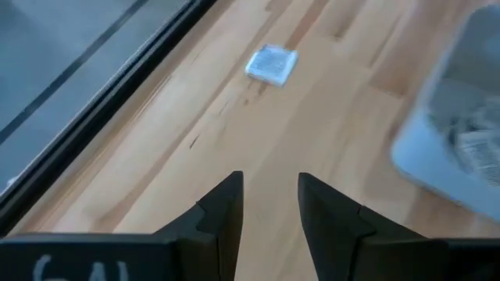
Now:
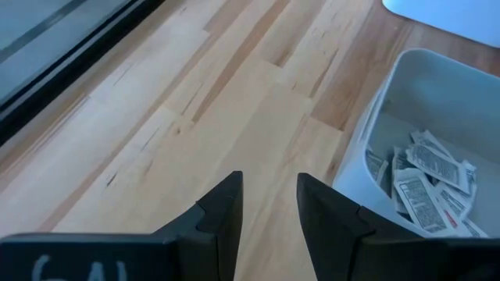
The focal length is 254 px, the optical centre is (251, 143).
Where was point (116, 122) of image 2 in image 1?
[195, 96]
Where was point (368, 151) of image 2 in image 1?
[430, 115]
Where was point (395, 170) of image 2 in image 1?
[460, 134]
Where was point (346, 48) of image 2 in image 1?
[409, 14]
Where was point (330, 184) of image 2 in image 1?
[389, 147]
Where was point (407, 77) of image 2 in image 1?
[478, 37]
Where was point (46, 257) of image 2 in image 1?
on the gripper
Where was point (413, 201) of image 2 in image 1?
[481, 162]
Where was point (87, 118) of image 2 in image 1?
[172, 92]
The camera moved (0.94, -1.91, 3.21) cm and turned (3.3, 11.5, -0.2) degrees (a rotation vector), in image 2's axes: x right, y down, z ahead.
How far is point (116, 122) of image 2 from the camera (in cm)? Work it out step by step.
Match in image 1: (195, 96)
Lens distortion: small
Corrected for the turn = (195, 96) rotated by (-3.3, -11.5, 0.2) degrees = (139, 108)
Parallax in x = 139 - 116 = 23 px
Pixels from centre = 139 - 251 = -112 px
Depth = (focal length * move right - pixels from centre * move ahead) / parallax = (254 * 0.94 - (-112) * 3.21) / 23 = (238.76 - (-359.52)) / 23 = 598.28 / 23 = 26.0 cm
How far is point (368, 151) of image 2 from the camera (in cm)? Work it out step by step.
Match in image 1: (430, 115)
Lens distortion: small
Corrected for the turn = (430, 115) rotated by (-3.3, -11.5, 0.2) degrees = (362, 132)
Parallax in y = 132 - 151 = -19 px
Pixels from centre = 132 - 143 = -11 px
Depth = (focal length * move down - pixels from centre * move ahead) / parallax = (254 * (-1.91) - (-11) * 3.21) / (-19) = (-485.14 - (-35.31)) / (-19) = -449.83 / (-19) = 23.7 cm
